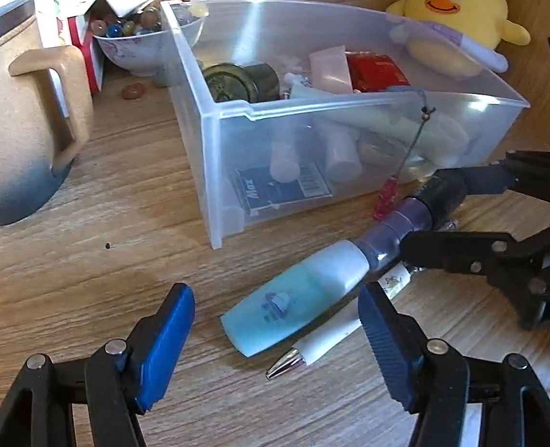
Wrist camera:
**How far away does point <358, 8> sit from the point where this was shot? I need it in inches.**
8.4

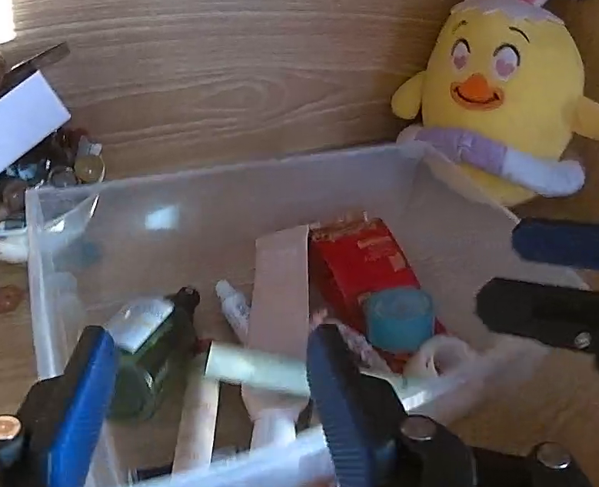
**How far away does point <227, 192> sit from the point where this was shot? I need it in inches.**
10.2

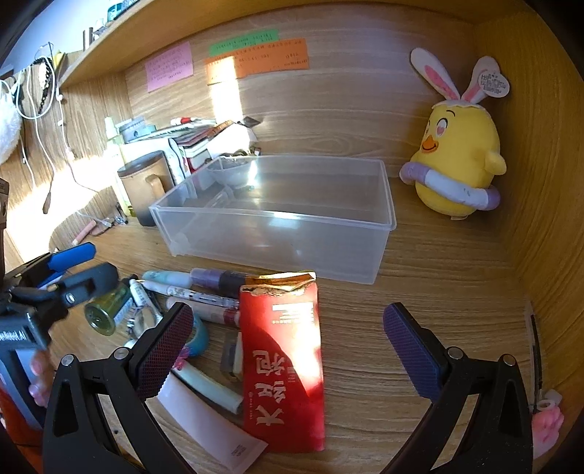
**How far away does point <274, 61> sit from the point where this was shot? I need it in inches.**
12.2

